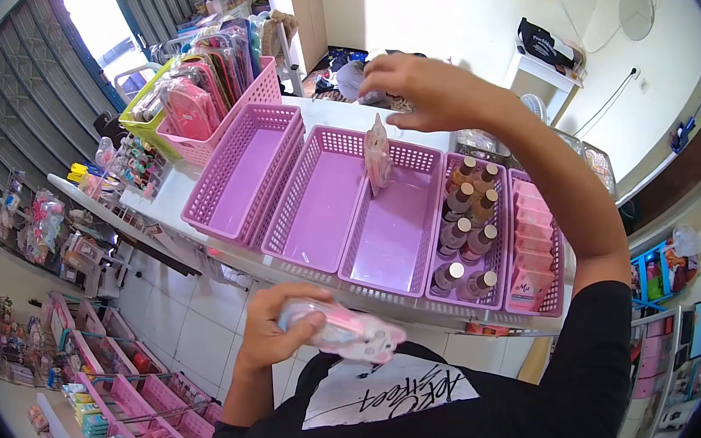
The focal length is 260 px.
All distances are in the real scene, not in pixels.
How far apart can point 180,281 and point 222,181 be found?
1.464 m

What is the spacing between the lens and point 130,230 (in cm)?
66.1

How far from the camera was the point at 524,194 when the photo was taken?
37.9cm

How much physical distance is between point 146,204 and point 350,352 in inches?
21.60

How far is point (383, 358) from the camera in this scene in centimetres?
28.8

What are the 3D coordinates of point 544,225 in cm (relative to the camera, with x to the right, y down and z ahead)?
(32.8, 1.6, 35.5)

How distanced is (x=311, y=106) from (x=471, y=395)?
2.022 feet

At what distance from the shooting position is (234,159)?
0.438 m

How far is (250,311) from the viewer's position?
0.832ft

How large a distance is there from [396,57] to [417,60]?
1.13 inches

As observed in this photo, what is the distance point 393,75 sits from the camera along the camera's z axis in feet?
0.802

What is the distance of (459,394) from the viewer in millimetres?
218

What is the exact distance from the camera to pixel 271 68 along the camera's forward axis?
469 mm

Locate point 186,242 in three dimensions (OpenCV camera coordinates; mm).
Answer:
(-606, 93, 835)

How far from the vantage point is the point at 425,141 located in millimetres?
505

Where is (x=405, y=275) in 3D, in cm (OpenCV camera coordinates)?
(8.8, 9.0, 40.6)
